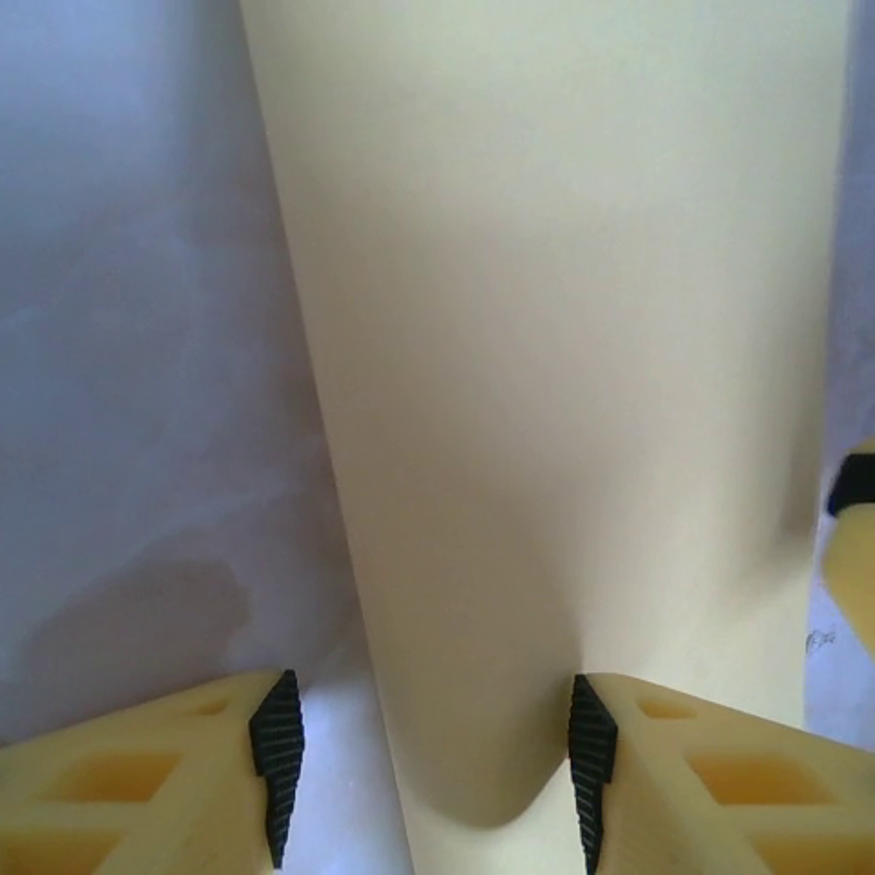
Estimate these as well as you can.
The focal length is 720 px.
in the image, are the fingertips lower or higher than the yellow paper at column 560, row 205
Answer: Lower.
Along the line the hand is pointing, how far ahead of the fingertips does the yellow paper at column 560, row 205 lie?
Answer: 3.8 cm.
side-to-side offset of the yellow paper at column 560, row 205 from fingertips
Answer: Right: 1.8 cm.
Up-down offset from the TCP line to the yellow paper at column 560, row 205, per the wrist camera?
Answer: Up: 5.8 cm.
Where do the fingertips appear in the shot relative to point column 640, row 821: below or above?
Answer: Above.
